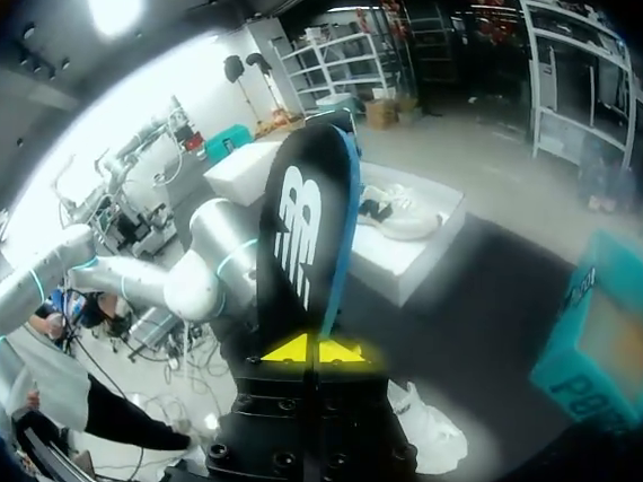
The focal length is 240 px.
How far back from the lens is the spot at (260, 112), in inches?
The estimated depth of the spot at (260, 112) from the camera is 158.3 in.

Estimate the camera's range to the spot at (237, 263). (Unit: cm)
The distance from the camera to the spot at (237, 263) is 35.2 cm.

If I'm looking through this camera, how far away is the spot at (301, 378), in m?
The z-distance from the camera to the spot at (301, 378) is 0.076 m.

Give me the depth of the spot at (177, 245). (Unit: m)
The spot at (177, 245) sits 2.646 m from the camera.

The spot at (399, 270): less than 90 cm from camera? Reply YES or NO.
YES

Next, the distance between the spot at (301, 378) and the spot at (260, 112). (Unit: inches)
Taking depth into account, the spot at (301, 378) and the spot at (260, 112) are 190.4 in apart.

